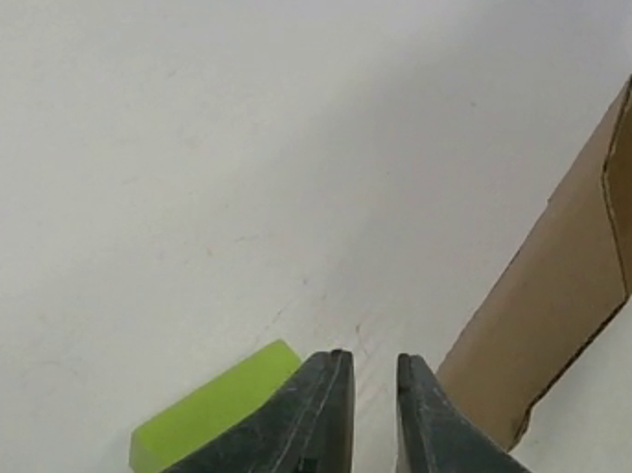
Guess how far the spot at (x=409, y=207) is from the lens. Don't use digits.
Two hundred ninety-five millimetres

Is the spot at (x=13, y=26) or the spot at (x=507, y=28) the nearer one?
The spot at (x=13, y=26)

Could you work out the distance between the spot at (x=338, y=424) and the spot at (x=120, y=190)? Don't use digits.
One hundred sixty-five millimetres

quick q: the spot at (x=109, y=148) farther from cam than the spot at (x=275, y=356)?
Yes

